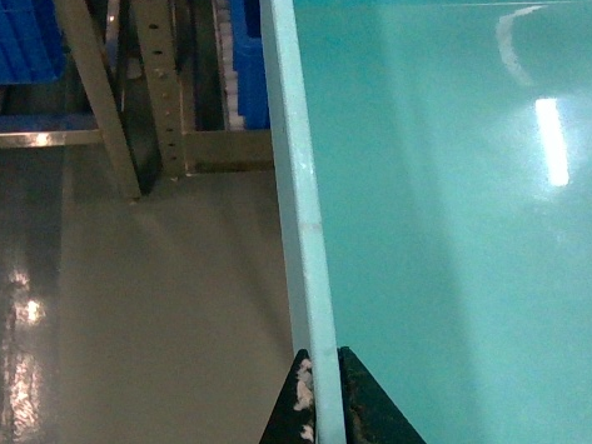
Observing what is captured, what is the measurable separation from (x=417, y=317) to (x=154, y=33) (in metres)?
0.615

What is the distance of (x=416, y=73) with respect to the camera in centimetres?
20.6

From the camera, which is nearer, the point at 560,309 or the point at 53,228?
the point at 560,309

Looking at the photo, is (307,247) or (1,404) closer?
(307,247)

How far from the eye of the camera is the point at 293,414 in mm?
73

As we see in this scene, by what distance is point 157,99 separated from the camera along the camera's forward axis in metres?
0.856

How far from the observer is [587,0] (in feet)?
0.744

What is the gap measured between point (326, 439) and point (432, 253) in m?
0.119

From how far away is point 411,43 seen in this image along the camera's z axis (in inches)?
8.24

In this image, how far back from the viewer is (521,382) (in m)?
0.172

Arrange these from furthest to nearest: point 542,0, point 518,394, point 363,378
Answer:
point 542,0
point 518,394
point 363,378

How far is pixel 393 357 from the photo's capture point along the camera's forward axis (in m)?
0.168

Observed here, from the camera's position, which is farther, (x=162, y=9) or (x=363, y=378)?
(x=162, y=9)

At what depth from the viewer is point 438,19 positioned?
214 millimetres

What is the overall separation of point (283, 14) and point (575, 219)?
0.152 meters

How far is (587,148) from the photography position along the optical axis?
0.206 m

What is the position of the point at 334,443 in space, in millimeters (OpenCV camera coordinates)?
(6, 34, 76)

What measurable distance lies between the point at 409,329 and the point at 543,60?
0.129 metres

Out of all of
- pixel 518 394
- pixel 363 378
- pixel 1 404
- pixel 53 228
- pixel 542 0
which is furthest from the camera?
pixel 53 228

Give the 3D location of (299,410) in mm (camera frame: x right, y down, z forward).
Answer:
(0, 28, 74)

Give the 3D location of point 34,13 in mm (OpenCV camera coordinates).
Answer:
(-393, -314, 761)

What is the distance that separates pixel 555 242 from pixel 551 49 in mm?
84
